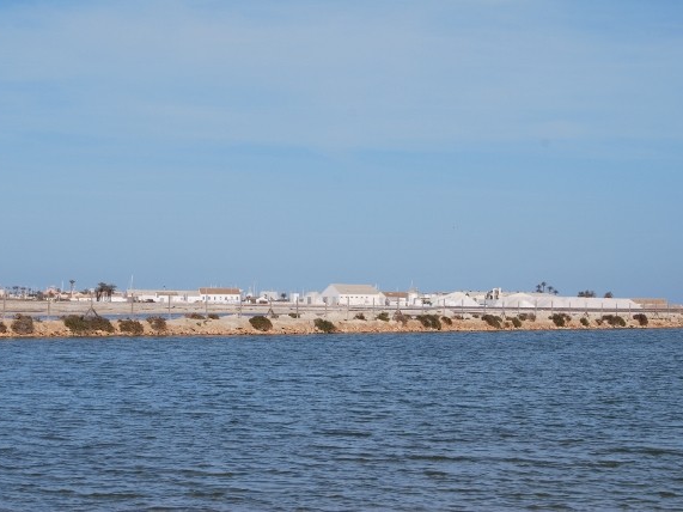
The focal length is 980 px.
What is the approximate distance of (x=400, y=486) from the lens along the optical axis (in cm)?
1846

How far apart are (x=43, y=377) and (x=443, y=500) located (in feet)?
85.7

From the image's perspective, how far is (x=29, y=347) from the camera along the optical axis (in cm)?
5873

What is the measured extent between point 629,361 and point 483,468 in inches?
1566

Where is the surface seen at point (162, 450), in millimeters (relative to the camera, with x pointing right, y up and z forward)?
(-4060, -4399, 22226)

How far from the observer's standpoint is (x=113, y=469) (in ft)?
64.8

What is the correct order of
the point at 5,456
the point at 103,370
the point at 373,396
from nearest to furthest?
the point at 5,456, the point at 373,396, the point at 103,370

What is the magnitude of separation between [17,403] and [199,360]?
21.4 metres

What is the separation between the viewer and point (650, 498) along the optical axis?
57.9ft

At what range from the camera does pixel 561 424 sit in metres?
27.5

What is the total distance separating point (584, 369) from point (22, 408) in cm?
3101

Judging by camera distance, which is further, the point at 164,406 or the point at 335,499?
the point at 164,406

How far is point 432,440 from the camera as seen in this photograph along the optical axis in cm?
2399

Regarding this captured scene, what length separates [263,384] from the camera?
128 feet

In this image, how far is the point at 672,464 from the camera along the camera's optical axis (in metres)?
21.1

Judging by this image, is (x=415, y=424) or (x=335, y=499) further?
(x=415, y=424)

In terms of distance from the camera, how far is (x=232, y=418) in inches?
1110

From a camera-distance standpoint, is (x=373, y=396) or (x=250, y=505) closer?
(x=250, y=505)

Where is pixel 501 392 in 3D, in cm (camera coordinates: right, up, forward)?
(603, -516, 3690)

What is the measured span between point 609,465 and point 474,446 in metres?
3.41

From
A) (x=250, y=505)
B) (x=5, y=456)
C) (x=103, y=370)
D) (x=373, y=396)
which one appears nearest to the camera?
(x=250, y=505)

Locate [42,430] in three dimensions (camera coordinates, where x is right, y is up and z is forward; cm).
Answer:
(-760, -443, 2500)

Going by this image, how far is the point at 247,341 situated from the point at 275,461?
173 ft
